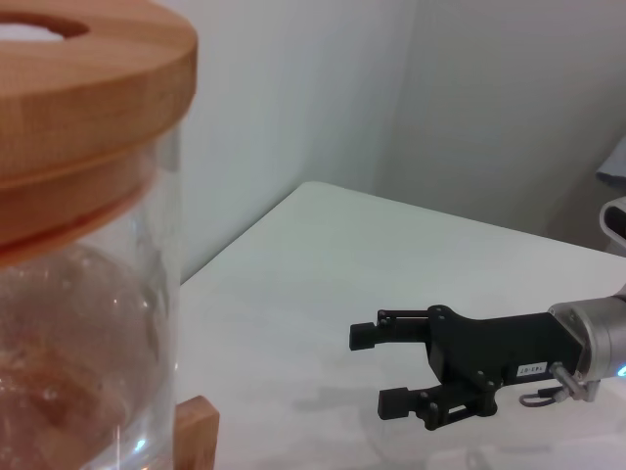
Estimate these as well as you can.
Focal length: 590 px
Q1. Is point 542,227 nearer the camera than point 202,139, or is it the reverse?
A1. point 202,139

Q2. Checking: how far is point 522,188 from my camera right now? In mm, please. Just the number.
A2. 1337

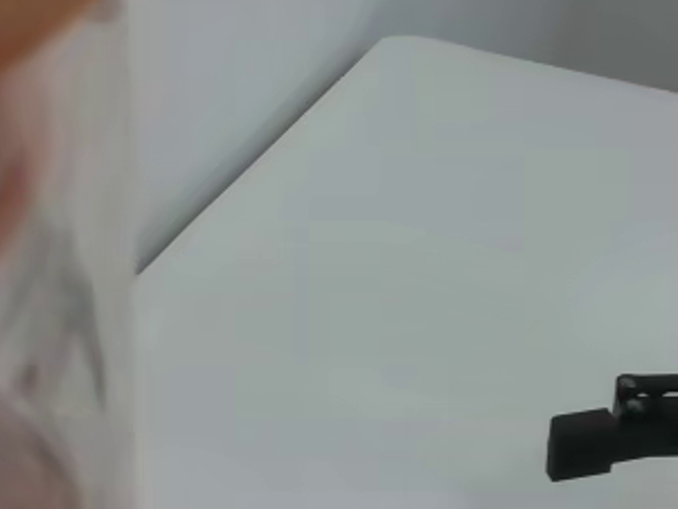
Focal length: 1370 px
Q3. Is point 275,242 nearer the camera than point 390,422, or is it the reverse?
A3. point 390,422

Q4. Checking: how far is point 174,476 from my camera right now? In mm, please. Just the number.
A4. 477

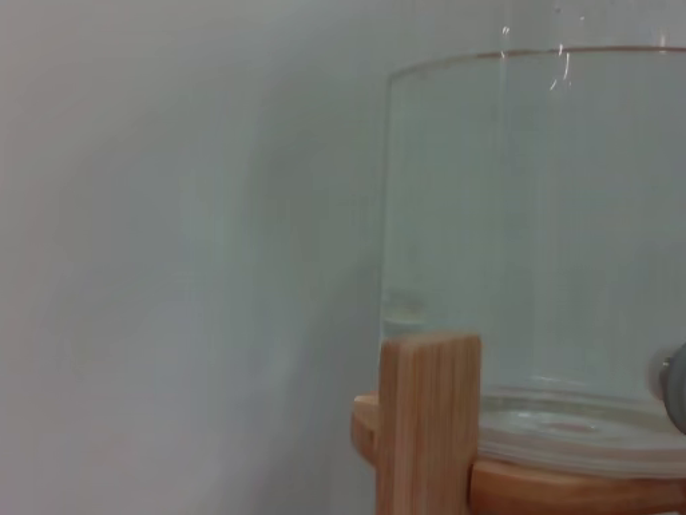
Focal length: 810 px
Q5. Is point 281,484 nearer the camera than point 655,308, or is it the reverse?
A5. point 655,308

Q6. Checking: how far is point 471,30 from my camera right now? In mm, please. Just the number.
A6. 280

